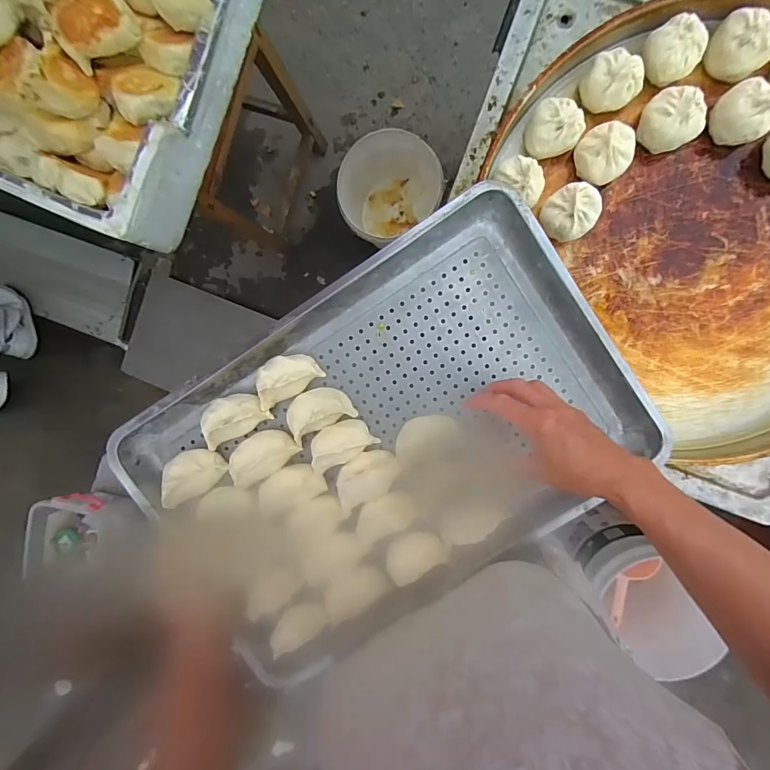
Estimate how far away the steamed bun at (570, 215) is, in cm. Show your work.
Edge pixels: (544, 231), (600, 193)
Real span ≈ 8.6 cm
Span in the image = √((600 - 544)² + (231 - 193)²) = 68 px
Focal length ≈ 400 px
Distance from the camera = focal length × real span / span in the image = 400 × 8.6 / 68 = 50.6 cm
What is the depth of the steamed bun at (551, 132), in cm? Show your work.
Edge pixels: (554, 96), (554, 157)
Real span ≈ 7.8 cm
Span in the image = 157 - 96 = 61 px
Distance from the camera = focal length × real span / span in the image = 400 × 7.8 / 61 = 51.1 cm
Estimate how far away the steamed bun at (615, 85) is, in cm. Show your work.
Edge pixels: (611, 49), (611, 112)
Real span ≈ 7.7 cm
Span in the image = 112 - 49 = 63 px
Distance from the camera = focal length × real span / span in the image = 400 × 7.7 / 63 = 48.9 cm
